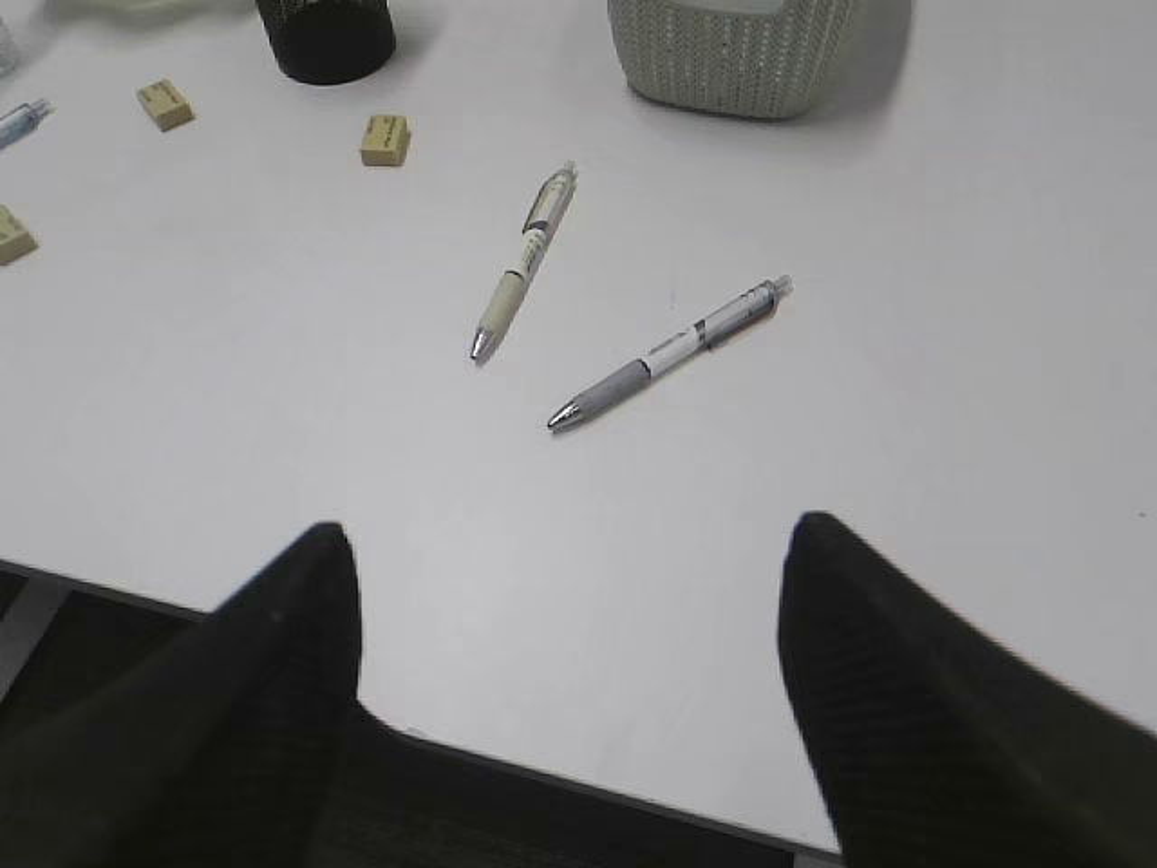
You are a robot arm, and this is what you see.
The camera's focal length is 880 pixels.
- Suppose the eraser at [387, 131] leans over sideways onto the pen at [756, 302]. Which side of the eraser at [387, 131] should be propped, left or right, camera's view?
[A] left
[B] right
- B
- Would moving the eraser at [387, 131] a bit to the left, as the camera sees it, bring it sideways closer to the pen at [756, 302]?
[A] no
[B] yes
- A
